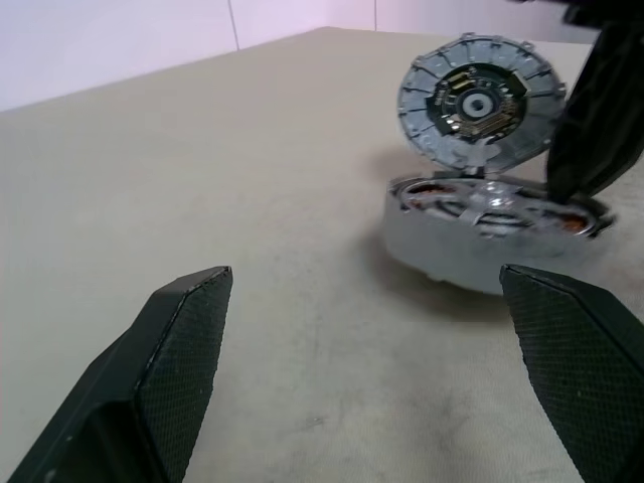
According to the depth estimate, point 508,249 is 14 centimeters from the camera.
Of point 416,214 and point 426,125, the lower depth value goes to point 416,214.
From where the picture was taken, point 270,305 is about 18 centimeters away.
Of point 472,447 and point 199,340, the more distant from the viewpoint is point 472,447.
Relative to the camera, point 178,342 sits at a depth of 7 centimeters.
